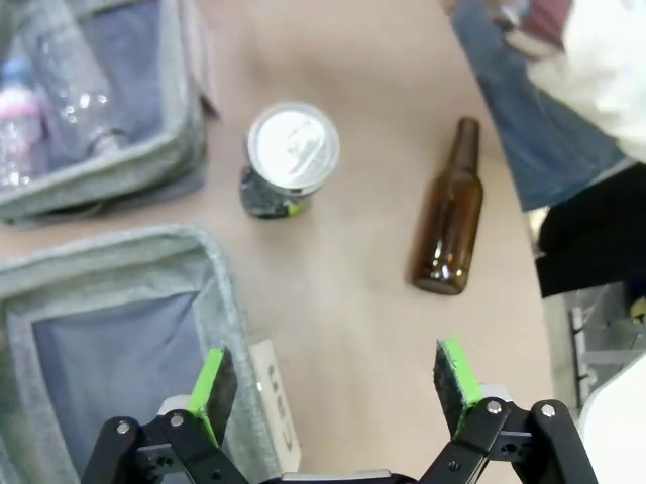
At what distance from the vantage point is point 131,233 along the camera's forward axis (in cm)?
21.6

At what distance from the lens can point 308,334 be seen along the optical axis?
0.32m

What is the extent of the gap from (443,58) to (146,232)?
0.42m

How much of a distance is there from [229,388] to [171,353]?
0.597ft

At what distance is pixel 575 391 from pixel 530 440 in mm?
1845

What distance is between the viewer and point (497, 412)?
87mm

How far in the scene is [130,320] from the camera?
27.5 cm

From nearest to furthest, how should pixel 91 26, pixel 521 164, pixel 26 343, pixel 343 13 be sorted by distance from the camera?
pixel 26 343
pixel 91 26
pixel 343 13
pixel 521 164

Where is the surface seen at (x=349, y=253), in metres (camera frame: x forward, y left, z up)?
(0.342, -0.024, -0.004)

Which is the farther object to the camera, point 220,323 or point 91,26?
point 91,26

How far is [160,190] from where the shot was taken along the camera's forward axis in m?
0.30

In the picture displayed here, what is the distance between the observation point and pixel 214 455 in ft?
0.26

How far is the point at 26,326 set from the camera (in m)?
0.24

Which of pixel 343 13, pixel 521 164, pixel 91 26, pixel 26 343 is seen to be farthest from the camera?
pixel 521 164

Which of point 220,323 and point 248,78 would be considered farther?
point 248,78

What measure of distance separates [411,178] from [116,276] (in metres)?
0.30

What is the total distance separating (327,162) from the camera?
219 millimetres

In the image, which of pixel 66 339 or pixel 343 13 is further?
pixel 343 13

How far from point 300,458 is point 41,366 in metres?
0.25

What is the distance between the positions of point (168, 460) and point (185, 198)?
26.7 centimetres

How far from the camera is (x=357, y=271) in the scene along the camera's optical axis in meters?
0.34

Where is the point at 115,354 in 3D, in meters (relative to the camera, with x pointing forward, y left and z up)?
(0.267, 0.175, -0.089)

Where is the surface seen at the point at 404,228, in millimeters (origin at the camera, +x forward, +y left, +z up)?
(360, -80, 20)
